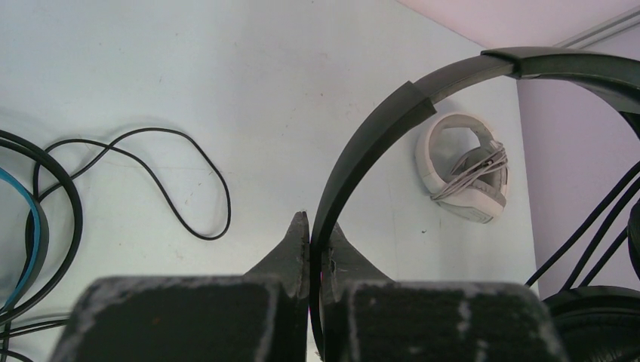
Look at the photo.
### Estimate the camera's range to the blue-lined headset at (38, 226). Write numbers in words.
twenty-eight centimetres

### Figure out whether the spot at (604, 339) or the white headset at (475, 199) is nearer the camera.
the spot at (604, 339)

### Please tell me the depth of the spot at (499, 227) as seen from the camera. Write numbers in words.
sixty-nine centimetres

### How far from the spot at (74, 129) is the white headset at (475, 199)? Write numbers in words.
fifty-six centimetres

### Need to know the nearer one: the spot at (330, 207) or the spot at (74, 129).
the spot at (330, 207)

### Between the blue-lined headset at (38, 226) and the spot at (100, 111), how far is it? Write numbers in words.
fourteen centimetres

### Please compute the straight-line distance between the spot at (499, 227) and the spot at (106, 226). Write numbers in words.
seventy centimetres

